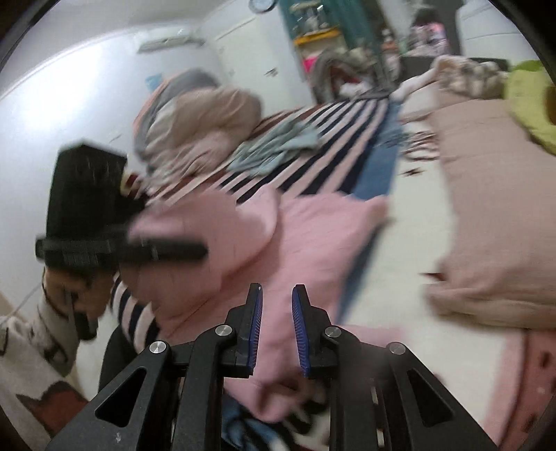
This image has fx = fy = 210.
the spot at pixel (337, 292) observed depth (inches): 8
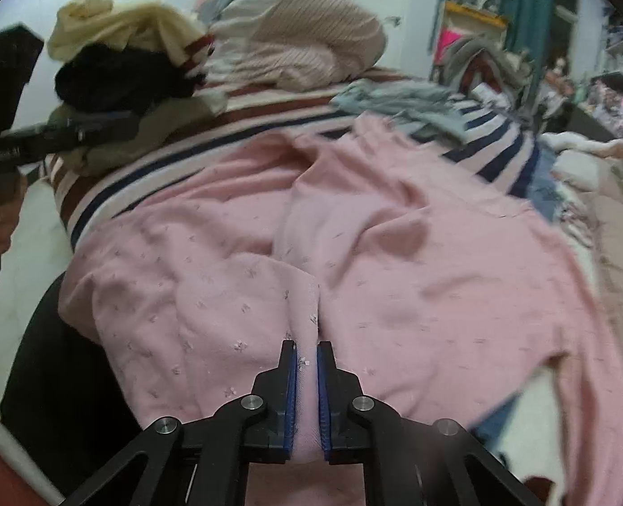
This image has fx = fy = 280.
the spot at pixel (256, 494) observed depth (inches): 4
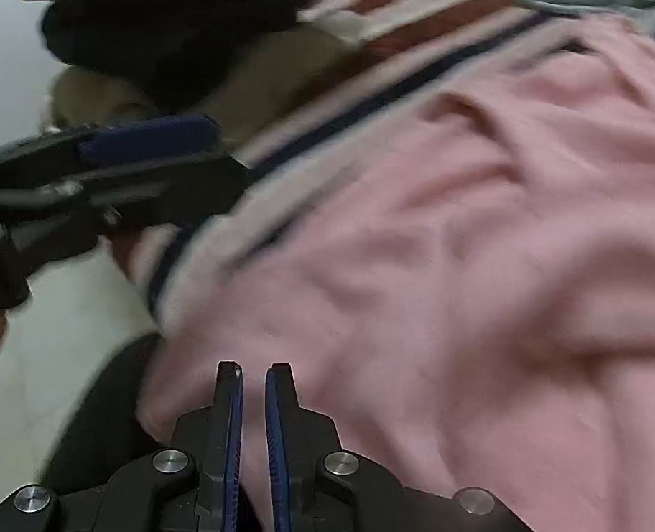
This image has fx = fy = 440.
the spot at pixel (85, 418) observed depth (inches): 12
